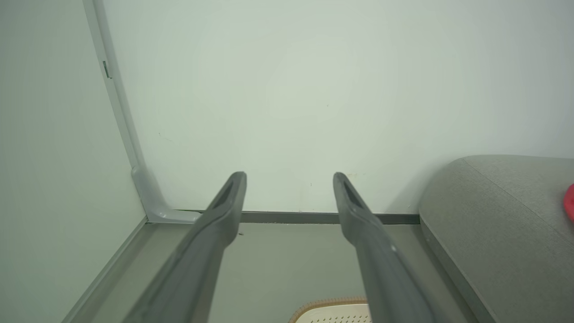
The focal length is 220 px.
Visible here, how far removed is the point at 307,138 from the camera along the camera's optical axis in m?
0.62

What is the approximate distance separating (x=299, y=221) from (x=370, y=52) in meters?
0.56

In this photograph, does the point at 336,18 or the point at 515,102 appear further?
the point at 515,102

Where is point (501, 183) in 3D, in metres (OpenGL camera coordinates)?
(0.492, -0.025, -0.480)

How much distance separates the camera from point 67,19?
15.03 inches

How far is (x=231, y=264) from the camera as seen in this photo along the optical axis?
2.072 feet

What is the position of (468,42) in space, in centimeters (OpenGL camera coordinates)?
(43.4, 30.9, -49.5)

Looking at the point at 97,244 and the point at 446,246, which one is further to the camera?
the point at 446,246

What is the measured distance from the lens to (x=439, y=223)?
0.60 meters

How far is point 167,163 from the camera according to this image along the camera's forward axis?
25.45 inches

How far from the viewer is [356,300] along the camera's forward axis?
1.367 ft

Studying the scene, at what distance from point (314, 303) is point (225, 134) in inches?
18.20

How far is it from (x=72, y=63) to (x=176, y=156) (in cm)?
30.3

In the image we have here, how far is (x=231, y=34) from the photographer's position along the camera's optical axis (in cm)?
48.4

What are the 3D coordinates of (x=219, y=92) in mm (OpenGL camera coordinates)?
(-170, 201, -548)

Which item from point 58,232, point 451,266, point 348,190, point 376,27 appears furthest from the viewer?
point 451,266

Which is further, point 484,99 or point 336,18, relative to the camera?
point 484,99

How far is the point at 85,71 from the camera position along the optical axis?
43.3cm

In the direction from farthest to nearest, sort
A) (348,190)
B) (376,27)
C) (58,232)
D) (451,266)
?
(451,266) > (376,27) > (58,232) > (348,190)

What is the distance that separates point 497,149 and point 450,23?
42.1cm

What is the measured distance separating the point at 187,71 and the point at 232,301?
580 mm

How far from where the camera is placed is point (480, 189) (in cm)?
50.3

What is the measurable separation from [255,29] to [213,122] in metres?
0.25
